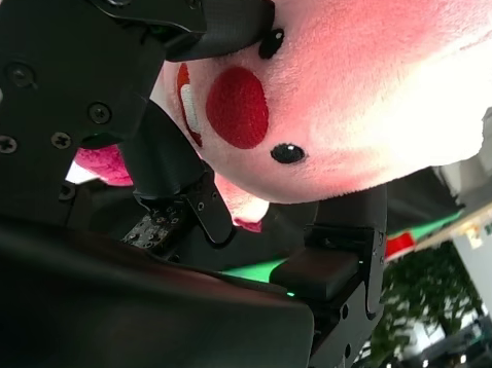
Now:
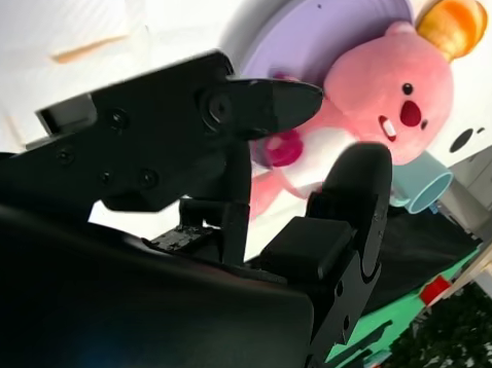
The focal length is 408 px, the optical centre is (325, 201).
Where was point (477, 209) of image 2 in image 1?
[475, 170]
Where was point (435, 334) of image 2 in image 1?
[401, 277]
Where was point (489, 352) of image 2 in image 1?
[446, 306]
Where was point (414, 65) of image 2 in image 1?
out of view
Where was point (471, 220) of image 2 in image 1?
[465, 181]
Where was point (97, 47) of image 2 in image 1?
out of view
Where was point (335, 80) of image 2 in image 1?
out of view
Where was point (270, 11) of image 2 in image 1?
out of view
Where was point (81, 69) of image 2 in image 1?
out of view
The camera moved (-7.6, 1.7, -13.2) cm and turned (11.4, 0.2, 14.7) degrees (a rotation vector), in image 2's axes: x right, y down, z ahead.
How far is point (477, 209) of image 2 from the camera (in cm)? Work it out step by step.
In image 1: (475, 170)
Lens distortion: small
With the camera's turn undone = (475, 170) rotated by (-11.4, -0.2, -14.7) degrees = (470, 214)
Shift in x = 470 − 477 = -7 px, too small to triangulate
Depth ≈ 210.4 cm
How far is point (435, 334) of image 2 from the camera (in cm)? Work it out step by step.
In image 1: (401, 277)
Lens distortion: small
With the camera's turn undone = (401, 277) rotated by (-11.4, -0.2, -14.7) degrees = (432, 341)
Shift in y = 341 − 334 = 7 px, too small to triangulate
Depth ≈ 441.1 cm
